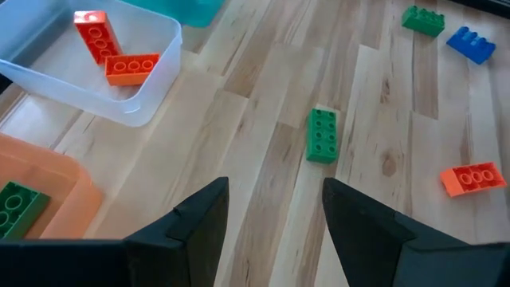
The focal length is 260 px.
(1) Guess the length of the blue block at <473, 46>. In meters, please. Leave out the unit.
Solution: 0.063
